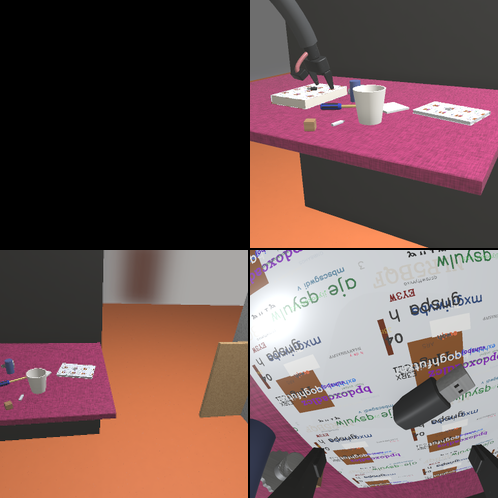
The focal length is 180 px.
From where the camera sits, does the plug near (431, 398) lie nearer than the bolt near (279, 470)? Format: JSON

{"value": true}

What is the true 3D distance from the spot at pixel (377, 484) to the plug near (431, 398) (millimetres)? Format: JSON

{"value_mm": 120}

Find which of the book near (391, 340) and the spot at pixel (413, 487) lies farther from the camera. Format: JSON

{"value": "spot at pixel (413, 487)"}

Distance of the spot at pixel (377, 487) from the lens (millimetres)? Format: JSON

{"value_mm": 221}

